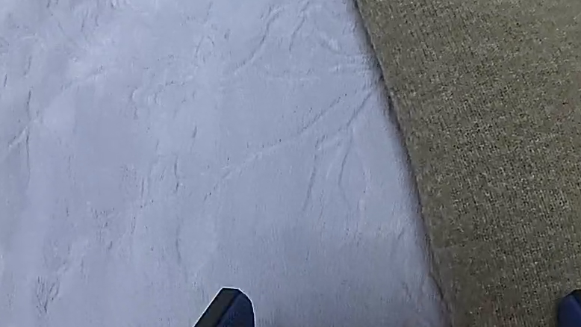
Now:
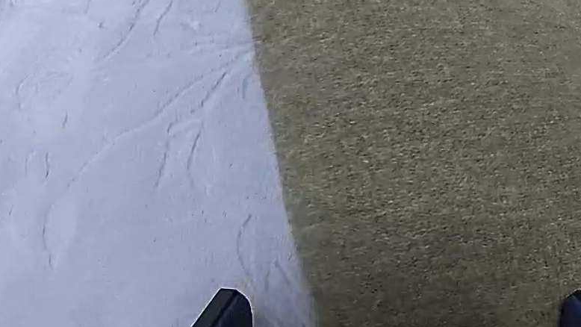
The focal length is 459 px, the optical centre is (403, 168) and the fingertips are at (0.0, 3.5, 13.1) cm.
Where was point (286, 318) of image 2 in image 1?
[437, 322]
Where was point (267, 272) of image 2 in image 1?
[421, 282]
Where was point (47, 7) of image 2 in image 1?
[157, 12]
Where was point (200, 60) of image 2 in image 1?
[343, 79]
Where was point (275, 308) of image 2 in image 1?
[429, 314]
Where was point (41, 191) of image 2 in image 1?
[170, 203]
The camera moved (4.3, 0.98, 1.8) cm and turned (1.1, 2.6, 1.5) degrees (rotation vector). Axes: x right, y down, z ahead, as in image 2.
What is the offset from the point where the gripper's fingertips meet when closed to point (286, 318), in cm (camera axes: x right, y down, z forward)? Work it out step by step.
Same point in image 1: (437, 322)
Lens distortion: noticeable, but triangulation still works here
Without the rotation = (437, 322) rotated by (-1.1, -2.6, -1.5) degrees = (420, 331)
Shift in x = 420 - 286 = 134 px
Pixels from centre = 420 - 403 = 17 px
Depth = (focal length * move right - pixels from centre * move ahead) / shift = (459 * 4.3 - 17 * 1.8) / 134 = (1973.7 - 30.6) / 134 = 1943.1 / 134 = 14.5 cm
Right of the camera ≈ -3.9 cm
Down from the camera ≈ 5.0 cm
From the fingertips = (right, down, depth) - fingertips = (-3.9, 5.0, 14.5) - (0.0, 3.5, 13.1) = (-3.9, 1.5, 1.4) cm
Between the fingers? no
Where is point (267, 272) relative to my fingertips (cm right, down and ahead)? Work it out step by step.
Same point in image 1: (421, 282)
Lens distortion: small
Without the rotation = (421, 282) rotated by (-1.1, -2.6, -1.5) degrees = (403, 291)
Shift in x = 403 - 267 = 136 px
Pixels from centre = 403 - 403 = 0 px
Depth = (focal length * move right - pixels from centre * move ahead) / shift = (459 * 4.3 - 0 * 1.8) / 136 = (1973.7 - 0) / 136 = 1973.7 / 136 = 14.5 cm
Right of the camera ≈ -4.5 cm
Down from the camera ≈ 3.5 cm
From the fingertips = (right, down, depth) - fingertips = (-4.5, 3.5, 14.5) - (0.0, 3.5, 13.1) = (-4.5, 0.0, 1.4) cm
Between the fingers? maybe
